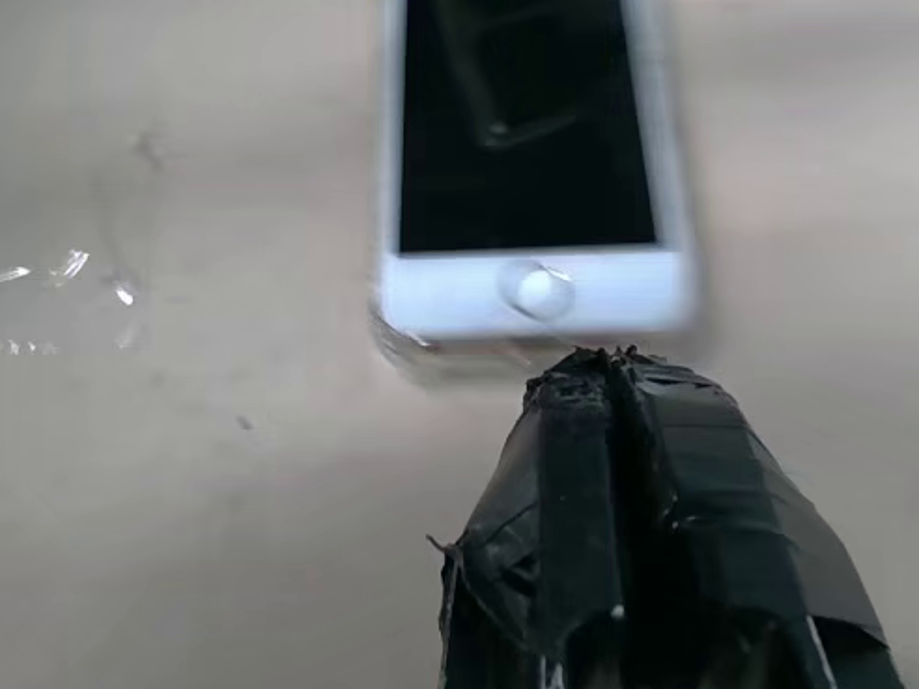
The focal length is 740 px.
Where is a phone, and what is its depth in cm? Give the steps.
Location: (535, 221)
Endpoints: (384, 113), (668, 103)
Apparent span = sqrt((668 - 384)^2 + (113 - 103)^2) = 284 px
True span: about 6.0 cm
Distance from the camera = focal length * true span / apparent span = 740 * 6.0 / 284 = 15.6 cm
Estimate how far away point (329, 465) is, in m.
0.13
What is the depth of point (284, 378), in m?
0.14
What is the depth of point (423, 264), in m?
0.14
